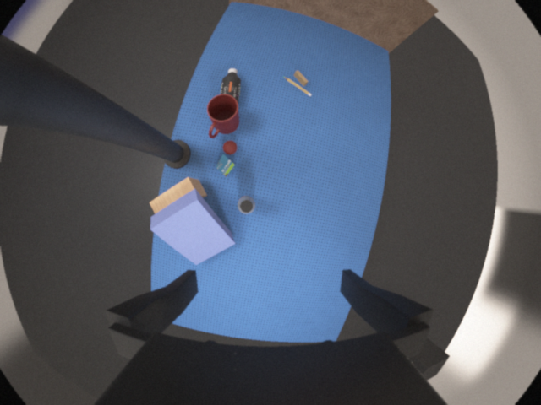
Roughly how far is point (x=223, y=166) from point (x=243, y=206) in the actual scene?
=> About 6.7 inches.
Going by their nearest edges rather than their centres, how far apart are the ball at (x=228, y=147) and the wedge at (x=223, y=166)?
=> About 0.3 inches.
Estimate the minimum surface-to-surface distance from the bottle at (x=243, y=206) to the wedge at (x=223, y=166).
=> About 3.1 inches.
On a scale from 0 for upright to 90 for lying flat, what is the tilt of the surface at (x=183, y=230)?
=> About 50 deg.
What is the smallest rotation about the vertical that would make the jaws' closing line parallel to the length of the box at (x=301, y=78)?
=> About 53 deg.
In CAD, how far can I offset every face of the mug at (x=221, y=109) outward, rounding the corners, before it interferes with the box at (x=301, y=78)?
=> About 9.8 inches.
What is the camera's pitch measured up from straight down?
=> About 8 deg.
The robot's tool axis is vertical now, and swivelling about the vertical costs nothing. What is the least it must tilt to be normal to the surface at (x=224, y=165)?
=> About 47 deg.
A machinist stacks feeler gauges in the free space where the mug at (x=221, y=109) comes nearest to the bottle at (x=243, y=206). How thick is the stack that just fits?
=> About 7.4 inches.
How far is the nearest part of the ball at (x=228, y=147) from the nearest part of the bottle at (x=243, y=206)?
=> About 5.1 inches.
